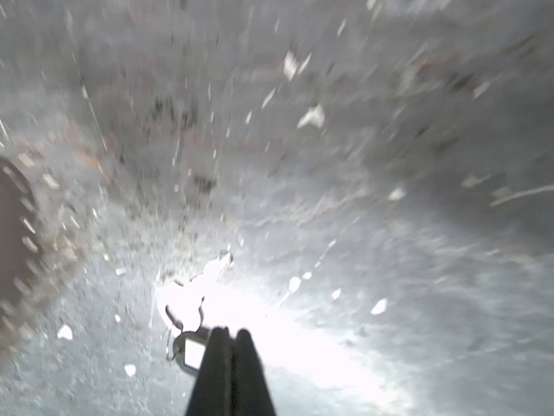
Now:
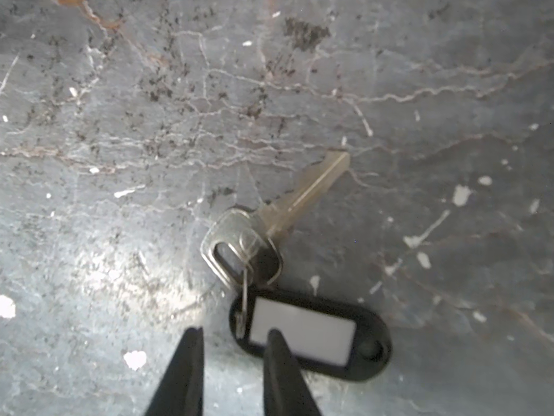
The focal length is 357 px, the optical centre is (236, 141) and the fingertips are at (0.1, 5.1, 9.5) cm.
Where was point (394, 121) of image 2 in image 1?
[254, 237]
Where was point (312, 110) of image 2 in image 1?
[210, 229]
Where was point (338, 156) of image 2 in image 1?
[225, 257]
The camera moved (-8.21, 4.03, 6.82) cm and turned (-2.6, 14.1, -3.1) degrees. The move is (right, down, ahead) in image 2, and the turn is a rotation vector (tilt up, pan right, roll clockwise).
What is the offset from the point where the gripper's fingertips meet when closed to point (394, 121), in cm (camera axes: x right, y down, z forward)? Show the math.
In image 1: (254, 237)
Lens distortion: small
Without the rotation = (254, 237) rotated by (2.6, -14.1, 3.1) degrees = (161, 220)
Disparity in x = 161 - 394 = -233 px
Pixels from centre = 161 - 236 = -75 px
Depth = (focal length · move right - pixels from centre · move ahead) / disparity = (357 · (-8.21) - (-75) · 6.82) / (-233) = (-2930.97 - (-511.5)) / (-233) = -2419.47 / (-233) = 10.4 cm
Right of the camera = (x - centre x) · depth / focal length = (394 - 236) · 10.4 / 357 = 4.6 cm
Down from the camera = (y - centre y) · depth / focal length = (121 - 141) · 10.4 / 357 = -0.6 cm
From the fingertips = (right, down, depth) - fingertips = (4.6, -0.6, 10.4) - (0.1, 5.1, 9.5) = (4.5, -5.7, 0.9) cm
Between the fingers? no
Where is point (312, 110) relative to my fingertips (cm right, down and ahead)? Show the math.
In image 1: (210, 229)
Lens distortion: small
Without the rotation = (210, 229) rotated by (2.6, -14.1, 3.1) degrees = (114, 212)
Disparity in x = 114 - 312 = -198 px
Pixels from centre = 114 - 236 = -122 px
Depth = (focal length · move right - pixels from centre · move ahead) / disparity = (357 · (-8.21) - (-122) · 6.82) / (-198) = (-2930.97 - (-832.04)) / (-198) = -2098.93 / (-198) = 10.6 cm
Right of the camera = (x - centre x) · depth / focal length = (312 - 236) · 10.6 / 357 = 2.3 cm
Down from the camera = (y - centre y) · depth / focal length = (110 - 141) · 10.6 / 357 = -0.9 cm
From the fingertips = (right, down, depth) - fingertips = (2.3, -0.9, 10.6) - (0.1, 5.1, 9.5) = (2.2, -6.0, 1.1) cm
Between the fingers? no
